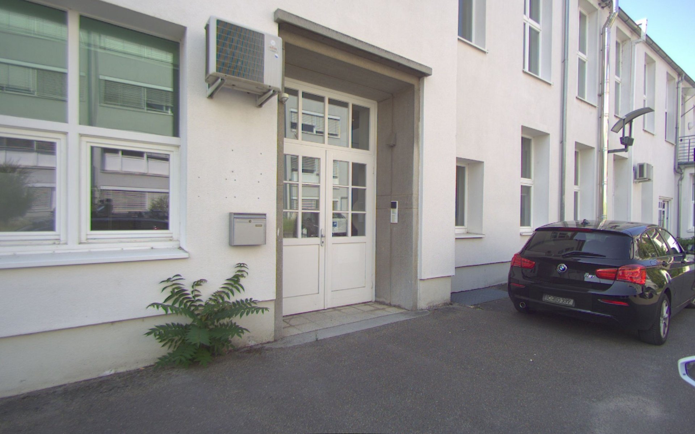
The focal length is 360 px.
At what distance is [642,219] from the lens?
46.2 ft

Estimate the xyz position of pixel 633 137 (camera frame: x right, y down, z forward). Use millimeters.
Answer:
(10216, -2857, 12863)

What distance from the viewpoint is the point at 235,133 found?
146 inches

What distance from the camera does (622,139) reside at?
1040cm

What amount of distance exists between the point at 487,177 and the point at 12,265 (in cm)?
727

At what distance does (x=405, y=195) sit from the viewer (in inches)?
213

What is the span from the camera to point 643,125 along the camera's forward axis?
14.0 m

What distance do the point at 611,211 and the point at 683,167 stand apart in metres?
6.32

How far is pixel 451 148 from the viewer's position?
6.62 m

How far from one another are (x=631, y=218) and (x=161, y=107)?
49.7ft

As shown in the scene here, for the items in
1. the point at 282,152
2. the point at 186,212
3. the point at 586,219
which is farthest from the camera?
the point at 586,219

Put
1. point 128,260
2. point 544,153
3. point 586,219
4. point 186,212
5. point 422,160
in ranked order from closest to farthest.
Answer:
point 128,260 → point 186,212 → point 422,160 → point 544,153 → point 586,219

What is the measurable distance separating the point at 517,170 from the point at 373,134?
480cm

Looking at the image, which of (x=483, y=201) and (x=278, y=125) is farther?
(x=483, y=201)

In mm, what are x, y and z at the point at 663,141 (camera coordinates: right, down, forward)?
(13232, -3164, 15054)

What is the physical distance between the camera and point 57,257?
121 inches

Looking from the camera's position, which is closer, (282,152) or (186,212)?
(186,212)

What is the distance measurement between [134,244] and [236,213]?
3.27 ft

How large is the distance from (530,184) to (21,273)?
9763 mm

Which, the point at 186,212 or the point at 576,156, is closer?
the point at 186,212

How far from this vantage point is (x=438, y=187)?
5661 millimetres

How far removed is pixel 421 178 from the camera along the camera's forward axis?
5439 mm

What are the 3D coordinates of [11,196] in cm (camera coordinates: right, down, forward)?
(-286, -18, 300)
